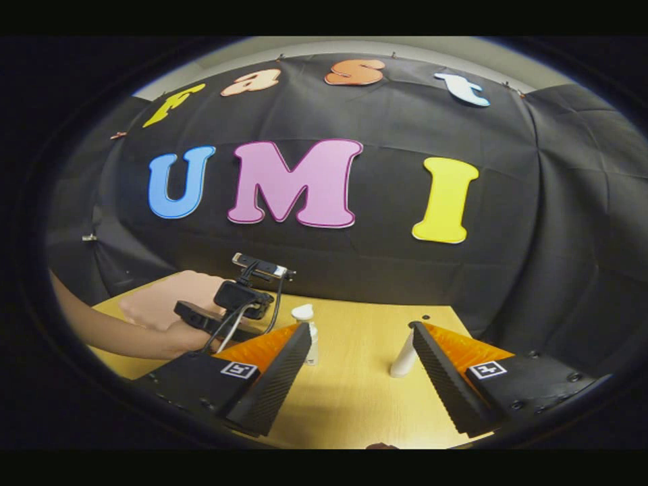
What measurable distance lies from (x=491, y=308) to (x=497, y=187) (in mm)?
523

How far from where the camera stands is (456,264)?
1.862ft

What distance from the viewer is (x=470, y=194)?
497 mm

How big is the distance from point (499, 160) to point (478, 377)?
715 millimetres

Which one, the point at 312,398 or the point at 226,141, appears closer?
the point at 312,398

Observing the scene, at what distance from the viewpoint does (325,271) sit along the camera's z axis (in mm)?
634

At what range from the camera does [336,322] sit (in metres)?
0.56

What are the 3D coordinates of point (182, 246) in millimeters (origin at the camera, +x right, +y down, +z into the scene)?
(-544, 8, 687)

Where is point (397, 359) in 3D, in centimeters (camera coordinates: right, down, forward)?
(12.7, 24.8, 32.8)

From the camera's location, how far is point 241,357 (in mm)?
92

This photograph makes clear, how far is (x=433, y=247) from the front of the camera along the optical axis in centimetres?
56.0

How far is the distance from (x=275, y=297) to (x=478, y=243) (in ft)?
2.29

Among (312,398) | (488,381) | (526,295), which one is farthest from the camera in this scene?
(526,295)

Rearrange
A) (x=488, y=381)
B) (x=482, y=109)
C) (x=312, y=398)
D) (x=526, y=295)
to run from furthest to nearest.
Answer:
(x=526, y=295), (x=482, y=109), (x=312, y=398), (x=488, y=381)

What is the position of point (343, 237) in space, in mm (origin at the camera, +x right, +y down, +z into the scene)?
(54, -16, 584)

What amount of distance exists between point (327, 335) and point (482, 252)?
0.55 meters

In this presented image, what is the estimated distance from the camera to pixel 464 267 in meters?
0.57

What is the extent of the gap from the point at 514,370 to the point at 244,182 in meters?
0.67

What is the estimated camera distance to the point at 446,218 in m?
0.53

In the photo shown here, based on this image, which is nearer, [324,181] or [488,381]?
[488,381]

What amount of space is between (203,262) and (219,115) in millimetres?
593

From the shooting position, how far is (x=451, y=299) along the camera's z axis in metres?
0.61

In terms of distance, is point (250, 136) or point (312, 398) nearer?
point (312, 398)
